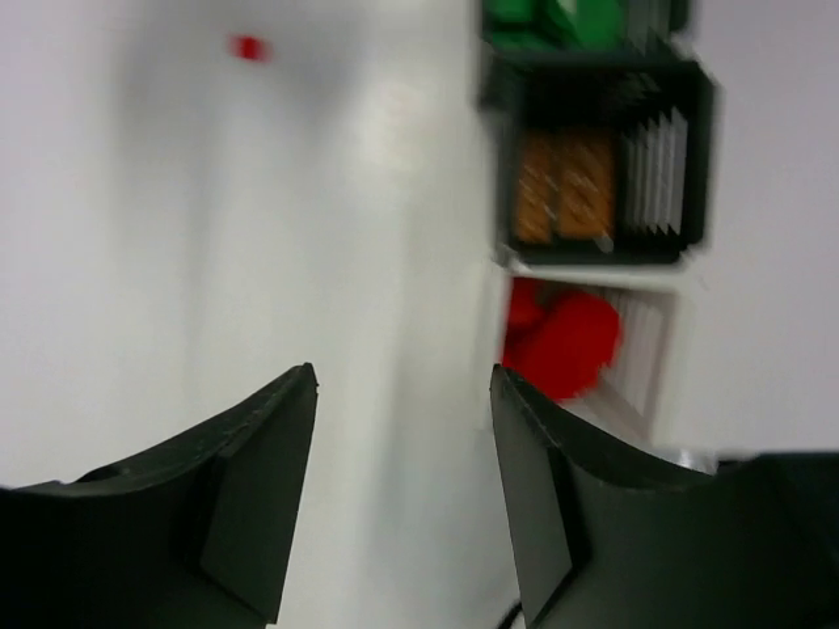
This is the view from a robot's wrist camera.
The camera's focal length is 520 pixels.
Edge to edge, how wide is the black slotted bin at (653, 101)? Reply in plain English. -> The real-world width of the black slotted bin at (653, 101) is close to 3.4 inches.
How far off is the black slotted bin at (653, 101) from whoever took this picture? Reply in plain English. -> In camera coordinates, the black slotted bin at (653, 101) has a depth of 9.5 inches.
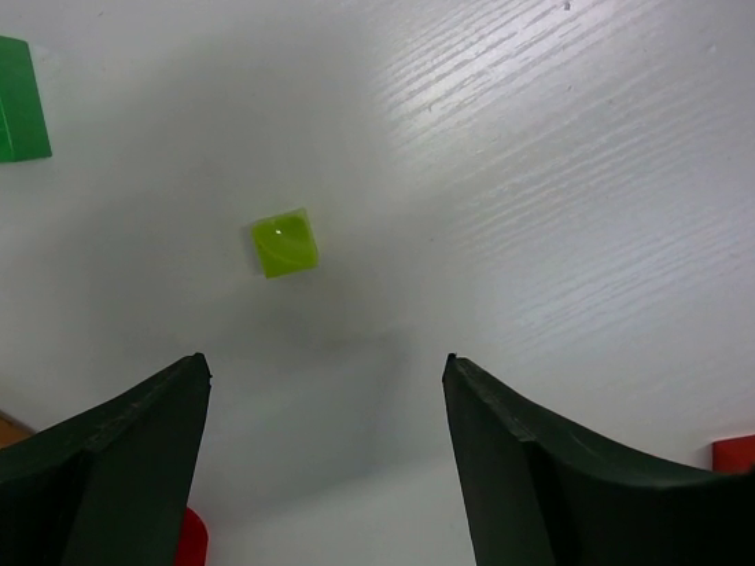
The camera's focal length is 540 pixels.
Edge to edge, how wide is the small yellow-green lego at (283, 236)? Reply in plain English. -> The real-world width of the small yellow-green lego at (283, 236) is close to 0.7 inches.
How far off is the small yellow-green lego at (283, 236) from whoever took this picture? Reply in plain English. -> In camera coordinates, the small yellow-green lego at (283, 236) has a depth of 6.3 inches.
